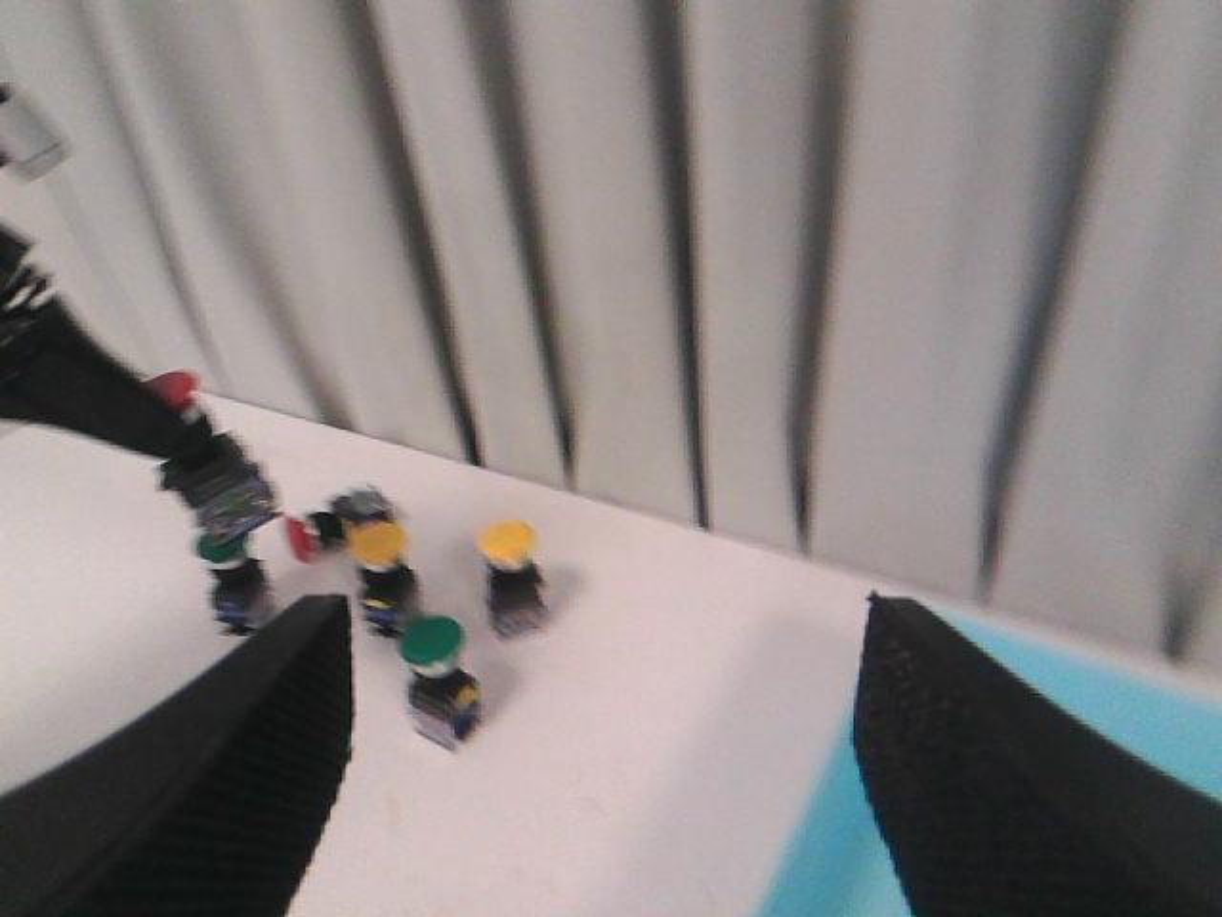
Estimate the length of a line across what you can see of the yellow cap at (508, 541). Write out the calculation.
True size ≈ 3.8 cm
Opposite edges: (478, 541), (533, 541)
Size in pixels = 533 − 478 = 55 px
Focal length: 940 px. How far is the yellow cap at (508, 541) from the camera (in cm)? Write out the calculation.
Distance from the camera = focal length × true size / size in pixels = 940 × 3.8 / 55 = 64.9 cm
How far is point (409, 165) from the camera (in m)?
0.72
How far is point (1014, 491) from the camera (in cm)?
60.0
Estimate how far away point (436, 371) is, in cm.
80.7
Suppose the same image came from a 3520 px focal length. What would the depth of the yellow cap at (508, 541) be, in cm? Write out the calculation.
Distance from the camera = focal length × true size / size in pixels = 3520 × 3.8 / 55 = 243.2 cm
